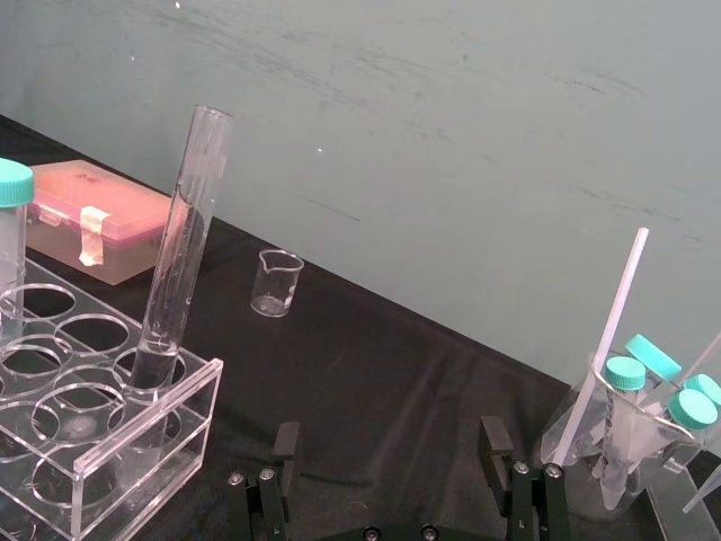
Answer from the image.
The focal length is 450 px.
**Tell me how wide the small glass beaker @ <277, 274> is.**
1.3 inches

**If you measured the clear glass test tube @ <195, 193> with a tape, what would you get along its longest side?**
5.2 inches

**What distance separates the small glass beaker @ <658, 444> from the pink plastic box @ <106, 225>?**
16.0 inches

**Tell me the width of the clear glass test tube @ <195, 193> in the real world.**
0.7 inches

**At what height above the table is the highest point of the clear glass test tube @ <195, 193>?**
7.2 inches

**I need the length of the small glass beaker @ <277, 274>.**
2.3 inches

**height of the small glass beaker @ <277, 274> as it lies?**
2.0 inches

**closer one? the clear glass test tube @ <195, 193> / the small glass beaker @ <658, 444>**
the clear glass test tube

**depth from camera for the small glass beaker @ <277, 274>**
14.6 inches

